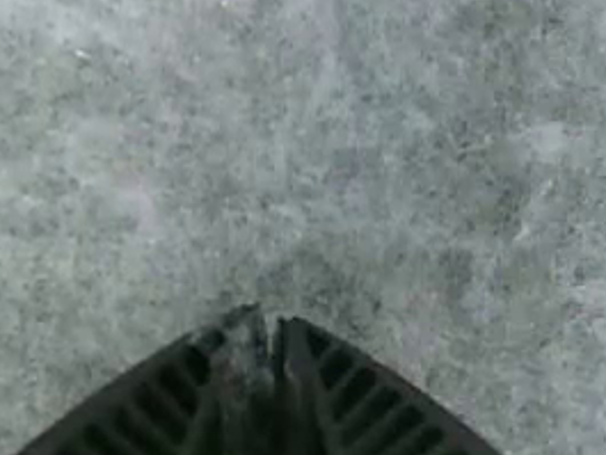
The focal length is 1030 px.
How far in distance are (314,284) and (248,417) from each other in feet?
0.105

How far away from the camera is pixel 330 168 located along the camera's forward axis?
0.498ft

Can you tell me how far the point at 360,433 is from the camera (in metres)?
0.111

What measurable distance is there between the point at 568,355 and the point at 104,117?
8.0 cm

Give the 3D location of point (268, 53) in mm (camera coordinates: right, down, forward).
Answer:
(-5, -26, 151)

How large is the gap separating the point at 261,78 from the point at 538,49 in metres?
0.046

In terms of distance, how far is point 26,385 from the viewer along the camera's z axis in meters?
0.138

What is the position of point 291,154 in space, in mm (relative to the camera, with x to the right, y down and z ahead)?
(-2, -11, 150)

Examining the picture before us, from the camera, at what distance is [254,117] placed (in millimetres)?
149

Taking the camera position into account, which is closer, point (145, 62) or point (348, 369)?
point (348, 369)

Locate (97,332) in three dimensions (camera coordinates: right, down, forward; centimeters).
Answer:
(-2.8, 1.4, 14.1)

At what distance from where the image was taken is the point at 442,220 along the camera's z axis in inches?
6.16

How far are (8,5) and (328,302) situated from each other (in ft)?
0.200

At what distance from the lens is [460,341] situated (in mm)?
156

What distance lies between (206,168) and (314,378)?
4.1 cm

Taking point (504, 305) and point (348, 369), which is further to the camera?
point (504, 305)

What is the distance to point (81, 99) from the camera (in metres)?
0.143

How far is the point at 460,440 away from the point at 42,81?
2.98 inches

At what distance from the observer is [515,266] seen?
0.523 ft

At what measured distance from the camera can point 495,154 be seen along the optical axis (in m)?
0.160
